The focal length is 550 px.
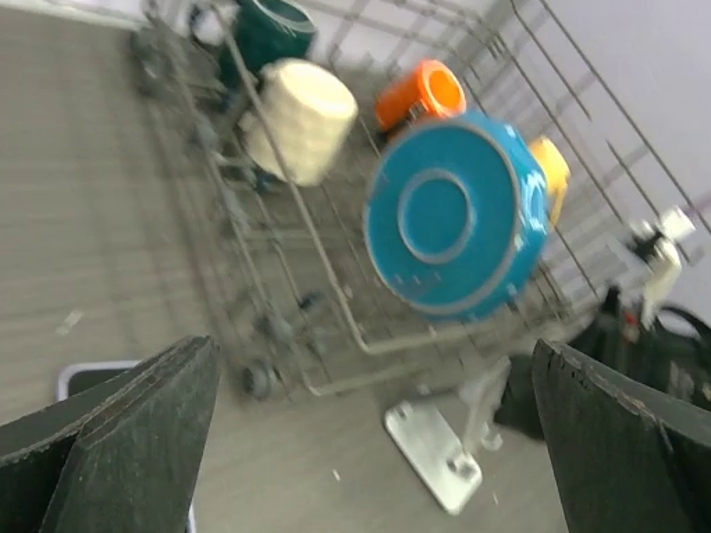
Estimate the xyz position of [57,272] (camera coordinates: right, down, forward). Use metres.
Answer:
(-0.222, 0.004, 0.419)

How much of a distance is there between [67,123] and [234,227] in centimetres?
19.3

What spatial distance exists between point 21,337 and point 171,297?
0.365 ft

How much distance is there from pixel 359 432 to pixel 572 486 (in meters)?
0.393

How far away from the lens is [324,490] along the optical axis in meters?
0.442

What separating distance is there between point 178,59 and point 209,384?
1.665ft

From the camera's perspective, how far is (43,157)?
18.20 inches

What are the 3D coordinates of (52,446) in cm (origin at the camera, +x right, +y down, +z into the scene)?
(-4.2, 2.5, 7.6)

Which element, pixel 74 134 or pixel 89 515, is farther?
pixel 74 134

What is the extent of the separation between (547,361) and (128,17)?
652 mm

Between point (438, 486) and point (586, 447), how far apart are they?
1.404ft

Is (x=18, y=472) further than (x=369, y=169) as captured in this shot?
No

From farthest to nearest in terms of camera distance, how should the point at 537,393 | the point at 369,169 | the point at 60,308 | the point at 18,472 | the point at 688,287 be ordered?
the point at 688,287 > the point at 369,169 > the point at 60,308 > the point at 537,393 > the point at 18,472

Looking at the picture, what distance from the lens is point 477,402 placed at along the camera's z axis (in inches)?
17.81

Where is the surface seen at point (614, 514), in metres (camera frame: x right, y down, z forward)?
(0.047, 0.045, 0.094)

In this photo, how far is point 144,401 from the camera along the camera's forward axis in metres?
0.103

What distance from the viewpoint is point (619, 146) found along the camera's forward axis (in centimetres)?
79.8

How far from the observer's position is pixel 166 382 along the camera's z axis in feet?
0.371

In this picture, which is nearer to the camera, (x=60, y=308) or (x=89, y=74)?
(x=60, y=308)

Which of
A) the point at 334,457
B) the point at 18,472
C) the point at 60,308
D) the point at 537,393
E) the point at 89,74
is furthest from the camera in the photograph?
the point at 89,74

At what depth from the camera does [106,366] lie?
0.393 meters

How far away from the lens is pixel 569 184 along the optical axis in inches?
33.73

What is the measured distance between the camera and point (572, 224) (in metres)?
0.857
